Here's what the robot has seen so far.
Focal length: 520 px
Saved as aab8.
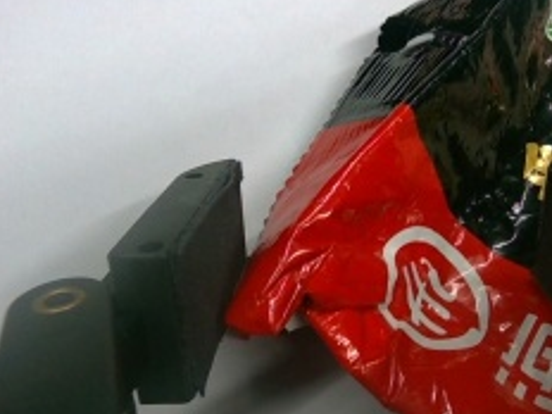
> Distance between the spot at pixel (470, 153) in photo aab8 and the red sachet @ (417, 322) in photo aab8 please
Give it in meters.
Close to 0.040m.
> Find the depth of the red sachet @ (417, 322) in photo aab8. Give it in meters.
It's about 0.089m away.
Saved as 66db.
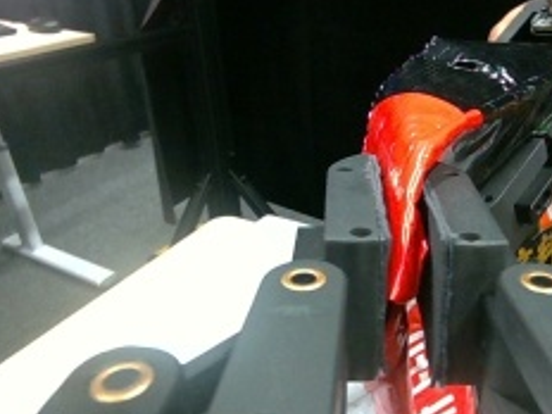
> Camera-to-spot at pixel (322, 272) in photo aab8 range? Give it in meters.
Approximately 0.086m.
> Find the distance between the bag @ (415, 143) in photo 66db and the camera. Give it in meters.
That's 0.102m.
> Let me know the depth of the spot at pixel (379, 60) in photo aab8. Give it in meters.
The spot at pixel (379, 60) in photo aab8 sits about 0.116m away.
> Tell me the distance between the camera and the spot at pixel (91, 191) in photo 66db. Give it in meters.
About 2.316m.
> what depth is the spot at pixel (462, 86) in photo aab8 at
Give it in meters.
The depth is 0.106m.
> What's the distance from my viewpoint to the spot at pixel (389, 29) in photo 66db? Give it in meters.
Close to 1.171m.
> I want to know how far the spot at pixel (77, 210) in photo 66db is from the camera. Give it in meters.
2.163m.
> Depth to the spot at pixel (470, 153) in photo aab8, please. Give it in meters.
Its depth is about 0.107m.
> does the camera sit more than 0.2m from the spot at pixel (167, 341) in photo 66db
Yes
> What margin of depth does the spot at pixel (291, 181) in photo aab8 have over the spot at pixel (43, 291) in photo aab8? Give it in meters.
It's 0.021m deeper.
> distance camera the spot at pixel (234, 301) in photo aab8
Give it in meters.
0.081m.
